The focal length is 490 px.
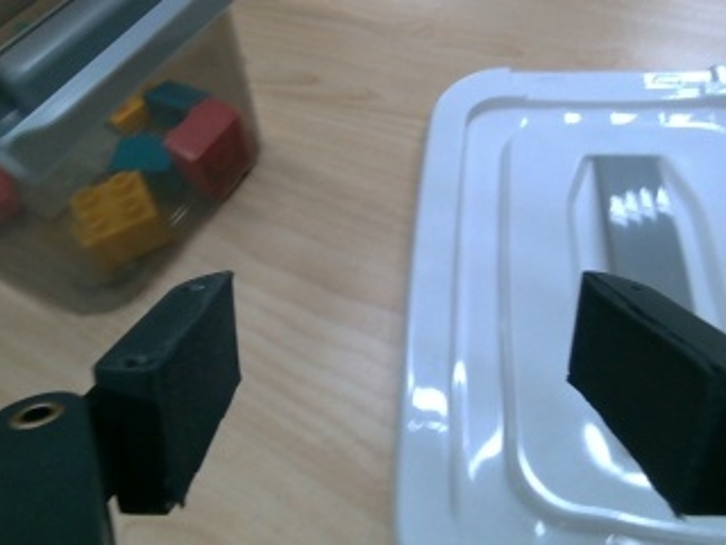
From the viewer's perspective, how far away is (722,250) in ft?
0.616

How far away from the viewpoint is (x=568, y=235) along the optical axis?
0.646ft

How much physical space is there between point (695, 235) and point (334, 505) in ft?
0.557

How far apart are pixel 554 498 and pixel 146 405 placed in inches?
5.43

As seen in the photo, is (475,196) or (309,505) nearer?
(309,505)

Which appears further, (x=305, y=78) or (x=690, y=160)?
(x=305, y=78)

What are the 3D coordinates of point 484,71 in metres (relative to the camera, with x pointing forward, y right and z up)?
(0.246, 0.061, 0.100)

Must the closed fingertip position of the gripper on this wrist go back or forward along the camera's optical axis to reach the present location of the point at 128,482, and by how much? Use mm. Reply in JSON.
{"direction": "back", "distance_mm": 43}

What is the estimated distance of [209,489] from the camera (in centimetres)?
17.1

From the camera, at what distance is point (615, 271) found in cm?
18.3

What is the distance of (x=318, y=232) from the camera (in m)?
0.221

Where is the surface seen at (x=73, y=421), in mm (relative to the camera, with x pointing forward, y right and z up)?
(62, -37, -19)

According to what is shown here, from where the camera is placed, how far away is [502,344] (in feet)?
0.585

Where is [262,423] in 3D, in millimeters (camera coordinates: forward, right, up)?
(181, -37, -55)

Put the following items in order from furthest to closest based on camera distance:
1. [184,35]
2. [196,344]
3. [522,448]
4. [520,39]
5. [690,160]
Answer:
[520,39]
[690,160]
[522,448]
[184,35]
[196,344]

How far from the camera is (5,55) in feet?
0.390

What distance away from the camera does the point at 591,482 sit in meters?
0.156

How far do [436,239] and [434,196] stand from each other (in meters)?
0.022

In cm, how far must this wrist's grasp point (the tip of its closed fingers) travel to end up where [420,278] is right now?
8.1

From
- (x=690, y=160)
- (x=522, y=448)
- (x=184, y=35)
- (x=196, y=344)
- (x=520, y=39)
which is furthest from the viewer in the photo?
(x=520, y=39)

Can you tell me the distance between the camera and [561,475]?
0.158 meters

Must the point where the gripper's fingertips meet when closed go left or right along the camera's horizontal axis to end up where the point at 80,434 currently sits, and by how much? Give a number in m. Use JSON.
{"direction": "left", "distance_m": 0.044}

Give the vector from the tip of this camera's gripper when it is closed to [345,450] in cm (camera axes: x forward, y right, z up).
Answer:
(6.0, -1.5, -5.6)

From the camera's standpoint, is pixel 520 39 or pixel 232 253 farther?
pixel 520 39

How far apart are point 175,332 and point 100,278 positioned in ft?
0.481

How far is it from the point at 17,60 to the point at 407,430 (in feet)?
0.499

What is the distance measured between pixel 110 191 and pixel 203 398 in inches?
4.86
